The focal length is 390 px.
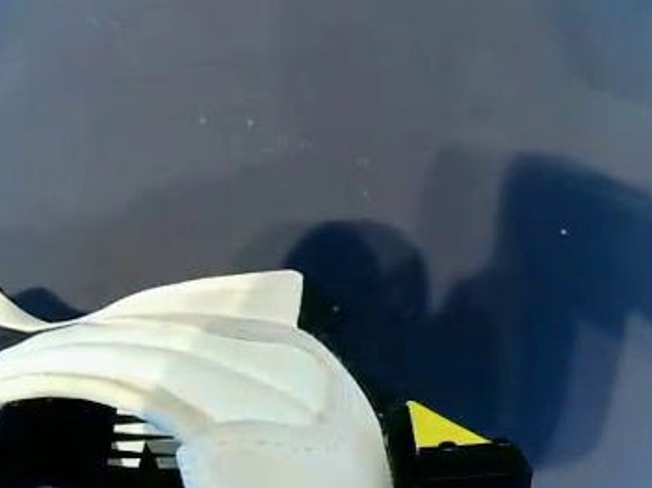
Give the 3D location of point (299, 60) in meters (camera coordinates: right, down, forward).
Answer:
(-0.016, -0.099, 0.194)

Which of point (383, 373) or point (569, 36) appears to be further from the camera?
point (569, 36)

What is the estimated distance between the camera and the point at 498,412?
178 millimetres

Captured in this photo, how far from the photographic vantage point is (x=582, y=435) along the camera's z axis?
17.7cm

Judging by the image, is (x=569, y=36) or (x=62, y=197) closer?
(x=62, y=197)

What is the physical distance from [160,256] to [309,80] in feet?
0.382

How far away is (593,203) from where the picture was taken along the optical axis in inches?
7.57

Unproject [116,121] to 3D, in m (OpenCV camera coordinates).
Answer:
(-0.118, -0.068, 0.188)

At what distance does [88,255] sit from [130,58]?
0.114m

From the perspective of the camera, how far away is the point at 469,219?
0.617 ft

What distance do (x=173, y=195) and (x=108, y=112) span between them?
6.9 cm

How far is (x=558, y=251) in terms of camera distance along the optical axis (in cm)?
18.9

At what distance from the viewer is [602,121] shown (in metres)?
0.199

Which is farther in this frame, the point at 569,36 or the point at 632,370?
the point at 569,36

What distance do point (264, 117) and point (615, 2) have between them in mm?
303

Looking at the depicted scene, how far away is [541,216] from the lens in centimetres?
19.0

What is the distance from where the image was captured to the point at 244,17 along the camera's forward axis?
196 millimetres

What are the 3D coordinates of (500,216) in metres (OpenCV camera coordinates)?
(0.090, -0.015, 0.189)

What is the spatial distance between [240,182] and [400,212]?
7.9 centimetres

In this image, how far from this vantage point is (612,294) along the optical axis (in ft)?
0.614

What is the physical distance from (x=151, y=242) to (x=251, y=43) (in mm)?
118
